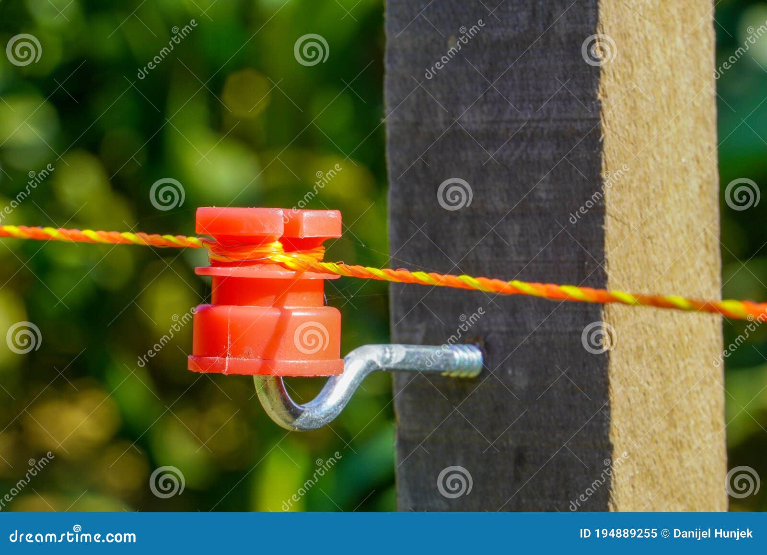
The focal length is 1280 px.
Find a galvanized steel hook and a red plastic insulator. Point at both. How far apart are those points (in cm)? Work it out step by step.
Galvanized steel hook: at (357, 374), depth ≈ 32.0 cm
Red plastic insulator: at (267, 299), depth ≈ 30.8 cm
Offset in the image plane ≈ 2.9 cm
Depth offset = 32.0 - 30.8 = 1.2 cm
Distance = √(offset in the image plane² + depth offset²) = √(2.9² + 1.2²) = 3.1 cm
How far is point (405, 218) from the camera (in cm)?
34.3
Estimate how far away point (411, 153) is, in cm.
34.1
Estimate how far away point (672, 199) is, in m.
0.331
